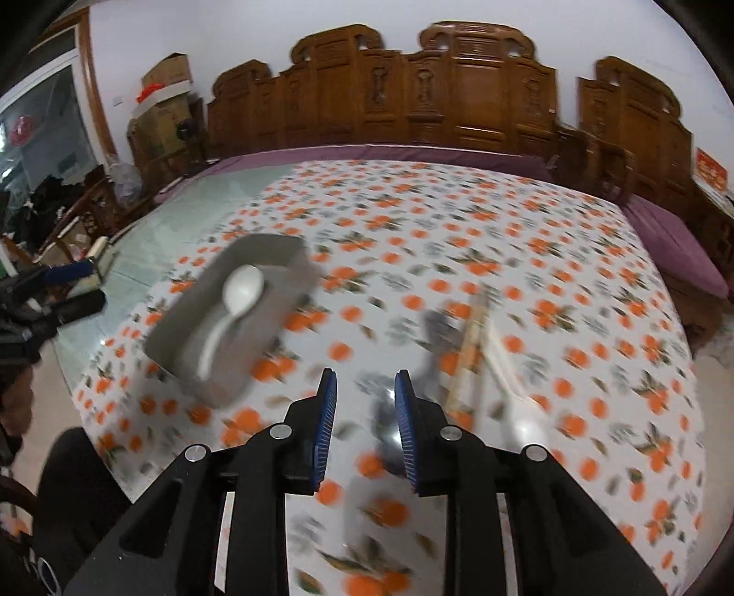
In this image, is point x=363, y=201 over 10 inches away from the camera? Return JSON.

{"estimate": true}

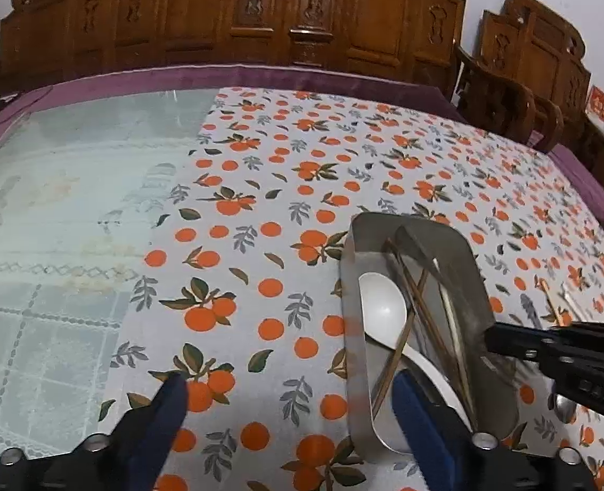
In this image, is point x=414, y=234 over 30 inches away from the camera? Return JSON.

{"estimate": false}

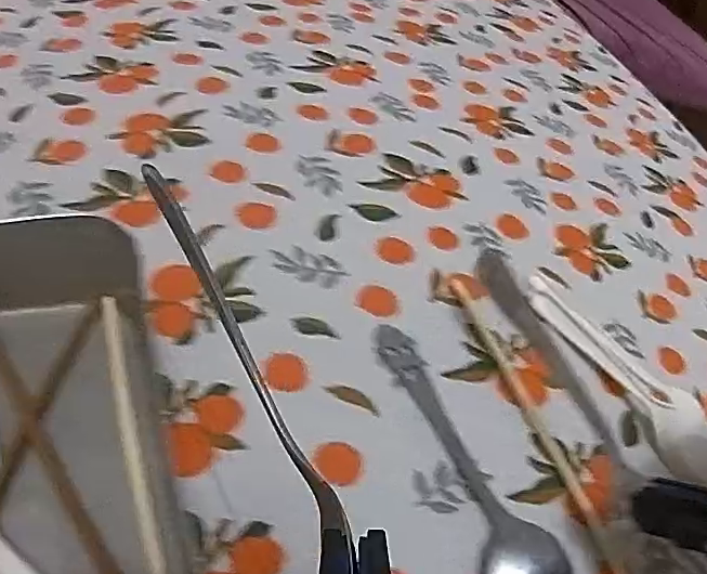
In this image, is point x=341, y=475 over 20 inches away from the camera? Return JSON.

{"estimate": false}

